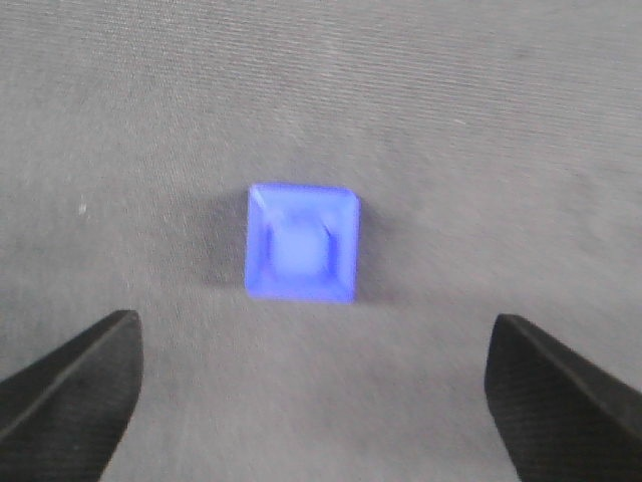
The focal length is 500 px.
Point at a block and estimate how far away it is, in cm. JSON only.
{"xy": [302, 243], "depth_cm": 18.5}
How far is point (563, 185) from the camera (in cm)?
26.7
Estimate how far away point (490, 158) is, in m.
0.27
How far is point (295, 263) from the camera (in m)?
0.19
